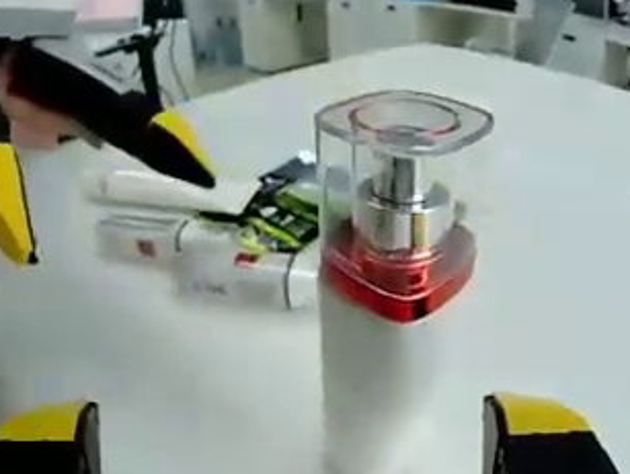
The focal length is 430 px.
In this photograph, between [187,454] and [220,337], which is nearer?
[187,454]

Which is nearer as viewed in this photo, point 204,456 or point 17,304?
point 204,456

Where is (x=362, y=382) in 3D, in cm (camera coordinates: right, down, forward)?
(1.5, 4.6, 13.3)

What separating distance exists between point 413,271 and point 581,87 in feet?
2.877

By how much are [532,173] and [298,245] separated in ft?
0.899

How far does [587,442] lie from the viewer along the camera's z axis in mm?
72

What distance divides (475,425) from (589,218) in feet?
0.844

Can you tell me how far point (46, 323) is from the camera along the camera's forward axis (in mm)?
272

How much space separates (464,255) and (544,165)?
1.329ft

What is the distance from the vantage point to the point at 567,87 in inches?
28.61

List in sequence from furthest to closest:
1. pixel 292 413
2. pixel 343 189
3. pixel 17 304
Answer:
pixel 17 304 → pixel 292 413 → pixel 343 189

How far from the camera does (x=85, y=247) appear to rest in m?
0.353

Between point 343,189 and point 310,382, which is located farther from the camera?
point 310,382

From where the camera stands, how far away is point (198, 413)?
0.218m

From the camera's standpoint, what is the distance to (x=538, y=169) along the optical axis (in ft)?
1.431

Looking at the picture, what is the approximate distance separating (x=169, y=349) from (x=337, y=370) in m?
0.154

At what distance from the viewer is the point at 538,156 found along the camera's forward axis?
18.23 inches

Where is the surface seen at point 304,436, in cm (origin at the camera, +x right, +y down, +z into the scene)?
(-0.4, 10.2, 20.6)

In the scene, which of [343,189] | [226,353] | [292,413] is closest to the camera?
[343,189]

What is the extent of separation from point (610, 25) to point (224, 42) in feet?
11.418

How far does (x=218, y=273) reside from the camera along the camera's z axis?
0.915 ft

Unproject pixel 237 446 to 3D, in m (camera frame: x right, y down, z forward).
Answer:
(-0.038, 0.107, 0.202)

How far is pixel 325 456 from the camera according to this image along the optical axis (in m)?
0.195
